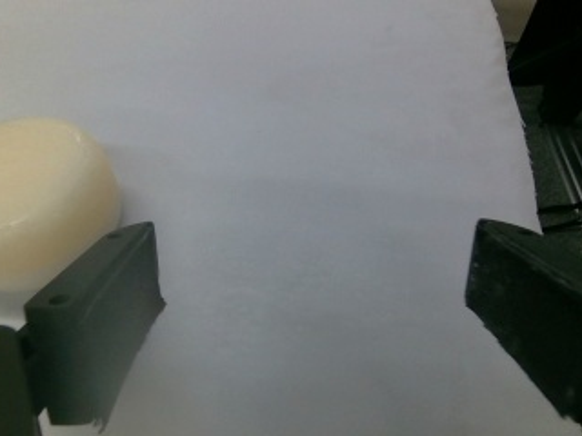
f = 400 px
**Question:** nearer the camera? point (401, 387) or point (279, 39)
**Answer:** Point (401, 387)

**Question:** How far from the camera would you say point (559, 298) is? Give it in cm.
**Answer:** About 7.0 cm

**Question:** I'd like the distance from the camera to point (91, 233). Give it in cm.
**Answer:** About 13.9 cm

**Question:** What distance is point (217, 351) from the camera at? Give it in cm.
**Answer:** About 13.7 cm

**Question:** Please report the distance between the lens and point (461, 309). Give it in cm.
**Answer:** About 14.9 cm

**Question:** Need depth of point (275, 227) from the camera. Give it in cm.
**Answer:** About 16.9 cm

